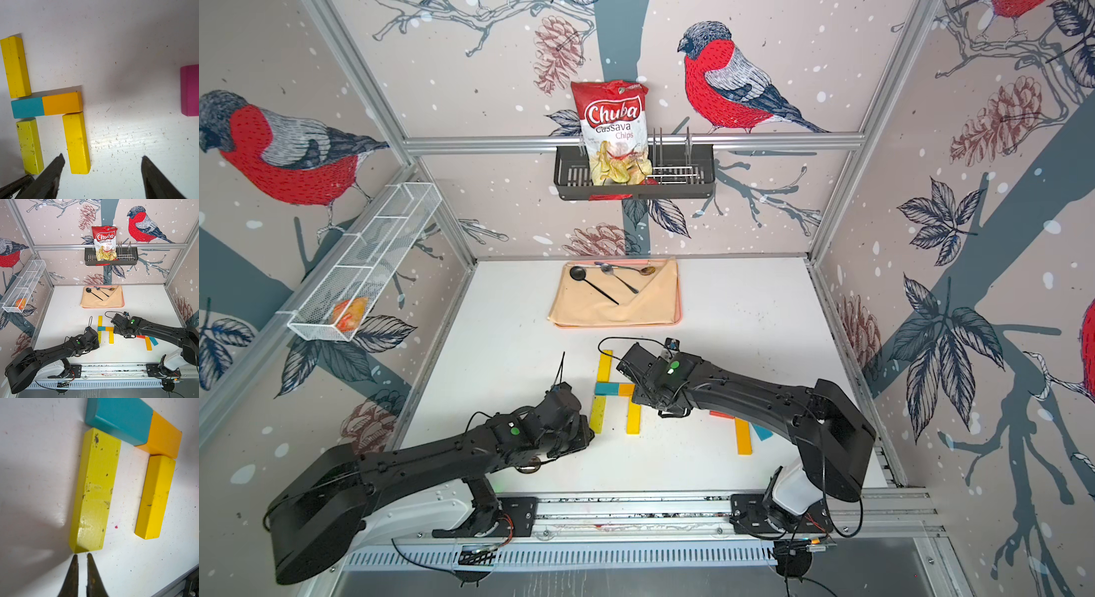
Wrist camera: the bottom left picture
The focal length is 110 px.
Find the depth of the lime block at x=95, y=489. Roughly is fine. Don't use digits. Nine centimetres
Find the depth of the point at x=5, y=544. Roughly is fine. Don't use digits. Seven centimetres
Find the depth of the point at x=162, y=590. Roughly is fine. Don't use digits. Twenty-four centimetres
